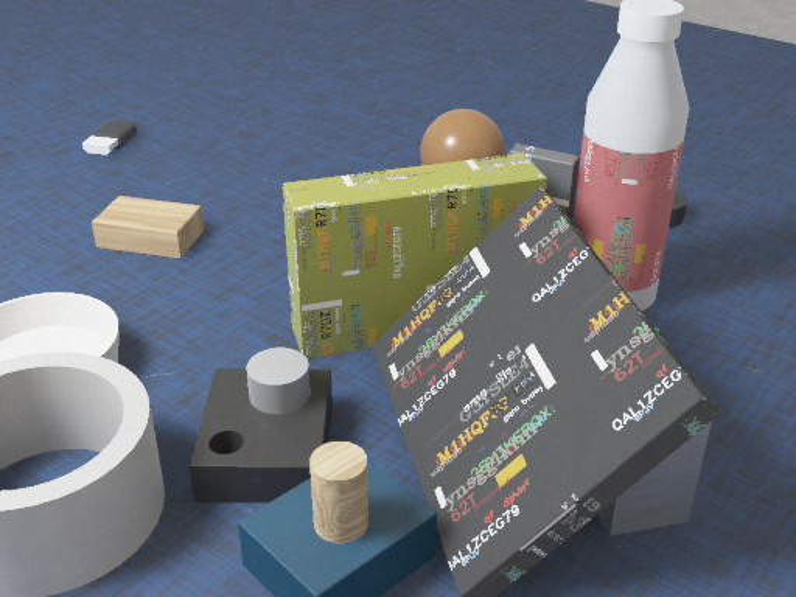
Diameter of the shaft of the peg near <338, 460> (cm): 2
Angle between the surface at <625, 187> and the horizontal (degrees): 90
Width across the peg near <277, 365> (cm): 3
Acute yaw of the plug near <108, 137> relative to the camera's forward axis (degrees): 13
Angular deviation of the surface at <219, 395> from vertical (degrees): 90
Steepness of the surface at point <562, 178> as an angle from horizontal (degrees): 90
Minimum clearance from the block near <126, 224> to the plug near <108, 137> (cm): 10
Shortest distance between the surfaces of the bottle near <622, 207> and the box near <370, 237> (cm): 3
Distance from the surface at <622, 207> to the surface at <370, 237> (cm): 13
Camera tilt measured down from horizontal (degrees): 33
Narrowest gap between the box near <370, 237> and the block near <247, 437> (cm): 3
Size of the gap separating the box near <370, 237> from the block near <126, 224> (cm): 10
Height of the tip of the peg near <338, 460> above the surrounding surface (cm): 3
